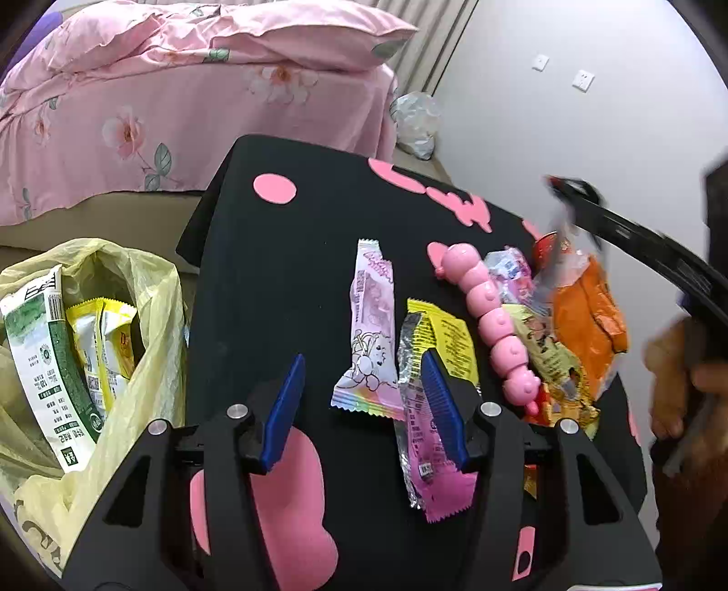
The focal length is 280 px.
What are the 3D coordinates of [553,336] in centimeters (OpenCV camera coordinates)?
(18.5, 4.3, 21.9)

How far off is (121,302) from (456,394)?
0.700ft

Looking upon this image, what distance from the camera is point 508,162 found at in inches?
41.44

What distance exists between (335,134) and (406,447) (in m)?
0.45

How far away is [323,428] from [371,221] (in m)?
0.18

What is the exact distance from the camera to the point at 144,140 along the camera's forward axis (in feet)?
1.12

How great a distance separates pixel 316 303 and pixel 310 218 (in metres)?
0.08

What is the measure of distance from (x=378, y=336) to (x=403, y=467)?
7.1 centimetres

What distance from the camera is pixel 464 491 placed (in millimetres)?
98

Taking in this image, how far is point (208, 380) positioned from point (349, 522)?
9.5 cm

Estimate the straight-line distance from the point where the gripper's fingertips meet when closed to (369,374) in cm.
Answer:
0.8

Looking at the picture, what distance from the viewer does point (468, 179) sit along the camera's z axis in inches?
53.27

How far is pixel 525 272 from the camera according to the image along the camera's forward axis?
27.8 centimetres

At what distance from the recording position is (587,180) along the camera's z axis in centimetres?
65.0

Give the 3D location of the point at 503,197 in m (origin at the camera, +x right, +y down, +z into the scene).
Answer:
(0.640, -0.422, 1.094)

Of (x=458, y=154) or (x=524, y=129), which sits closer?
(x=524, y=129)

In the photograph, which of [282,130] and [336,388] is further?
[282,130]

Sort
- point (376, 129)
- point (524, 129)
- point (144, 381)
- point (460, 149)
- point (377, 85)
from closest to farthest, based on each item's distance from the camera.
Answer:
point (144, 381) < point (377, 85) < point (376, 129) < point (524, 129) < point (460, 149)

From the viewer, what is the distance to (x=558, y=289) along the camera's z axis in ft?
0.70

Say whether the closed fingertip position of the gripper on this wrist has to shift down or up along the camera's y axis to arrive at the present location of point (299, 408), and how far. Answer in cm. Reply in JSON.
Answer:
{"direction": "down", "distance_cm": 2.2}

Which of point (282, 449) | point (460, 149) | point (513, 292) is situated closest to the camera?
point (282, 449)

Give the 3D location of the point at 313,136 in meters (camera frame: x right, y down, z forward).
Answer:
(-0.078, -0.256, 0.410)

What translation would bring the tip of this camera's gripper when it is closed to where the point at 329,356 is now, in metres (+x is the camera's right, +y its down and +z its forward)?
(-0.017, 0.001, 0.018)

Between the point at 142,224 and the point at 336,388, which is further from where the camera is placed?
the point at 142,224

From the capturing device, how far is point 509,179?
41.30 inches

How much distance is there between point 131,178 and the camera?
0.39 metres

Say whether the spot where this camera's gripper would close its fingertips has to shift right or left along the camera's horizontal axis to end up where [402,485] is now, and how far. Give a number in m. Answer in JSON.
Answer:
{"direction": "right", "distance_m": 0.022}
